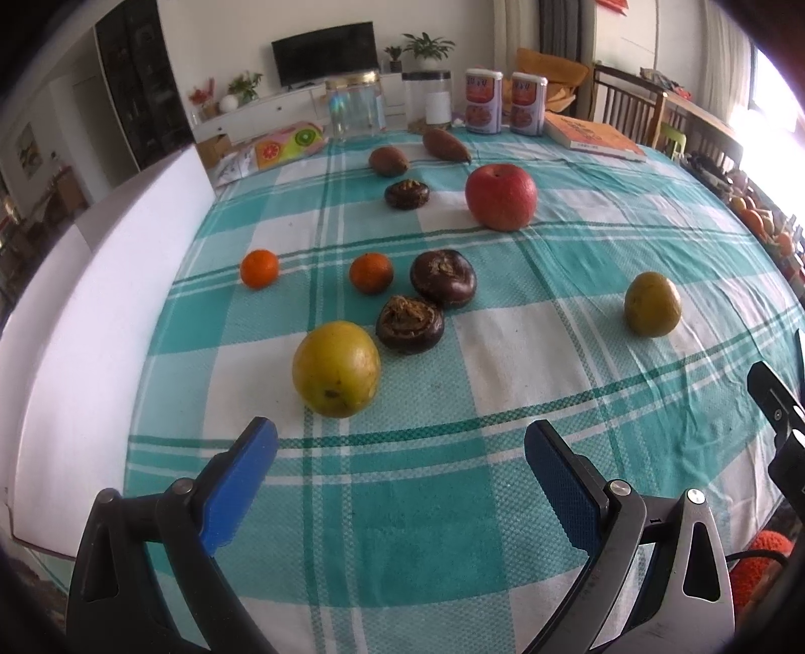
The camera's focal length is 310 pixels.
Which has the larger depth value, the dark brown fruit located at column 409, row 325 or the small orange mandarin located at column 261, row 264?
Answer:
small orange mandarin
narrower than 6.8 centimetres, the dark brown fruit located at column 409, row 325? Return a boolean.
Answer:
true
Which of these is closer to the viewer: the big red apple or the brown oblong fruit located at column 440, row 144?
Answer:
big red apple
